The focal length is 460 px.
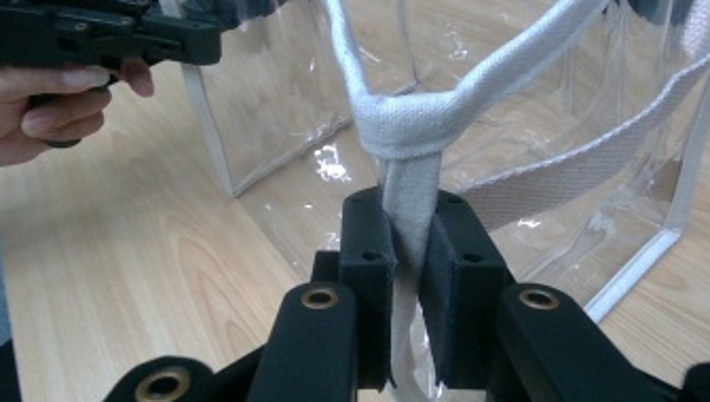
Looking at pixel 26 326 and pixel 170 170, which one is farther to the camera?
pixel 170 170

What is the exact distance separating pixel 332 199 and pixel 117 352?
17.6 centimetres

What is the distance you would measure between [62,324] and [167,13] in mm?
216

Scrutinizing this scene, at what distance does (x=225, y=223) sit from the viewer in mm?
349

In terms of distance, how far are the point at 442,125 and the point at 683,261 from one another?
0.870 ft

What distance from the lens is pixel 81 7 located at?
0.848 ft

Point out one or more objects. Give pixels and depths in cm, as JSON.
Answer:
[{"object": "white strap", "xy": [406, 134], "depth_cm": 8.3}]

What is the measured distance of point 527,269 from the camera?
0.284m

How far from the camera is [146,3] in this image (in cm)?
25.8

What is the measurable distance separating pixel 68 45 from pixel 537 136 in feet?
1.056

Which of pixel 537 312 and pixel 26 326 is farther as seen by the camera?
pixel 26 326

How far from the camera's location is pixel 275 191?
364mm

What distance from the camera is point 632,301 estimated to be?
259mm

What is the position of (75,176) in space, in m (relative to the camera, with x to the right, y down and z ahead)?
(-0.254, -0.022, 0.416)

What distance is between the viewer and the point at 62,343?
0.298 metres

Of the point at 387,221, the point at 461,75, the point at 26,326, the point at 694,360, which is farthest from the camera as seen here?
the point at 461,75

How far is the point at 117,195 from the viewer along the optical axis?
38.9 cm

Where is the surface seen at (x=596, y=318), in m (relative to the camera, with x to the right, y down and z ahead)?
(0.135, 0.065, 0.253)
